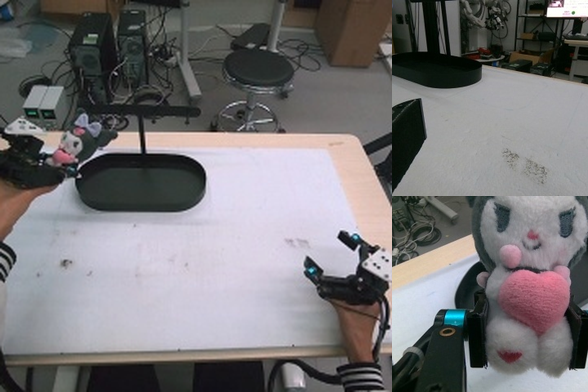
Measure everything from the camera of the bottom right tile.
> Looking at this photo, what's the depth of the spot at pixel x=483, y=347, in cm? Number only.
7.2
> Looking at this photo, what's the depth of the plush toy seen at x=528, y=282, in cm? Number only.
5.7
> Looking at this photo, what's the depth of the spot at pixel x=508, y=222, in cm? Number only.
6.3
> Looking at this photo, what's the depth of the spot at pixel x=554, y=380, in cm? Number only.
22.4
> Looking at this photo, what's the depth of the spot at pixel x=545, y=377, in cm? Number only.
22.7
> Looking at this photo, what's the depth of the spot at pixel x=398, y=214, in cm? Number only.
151.3
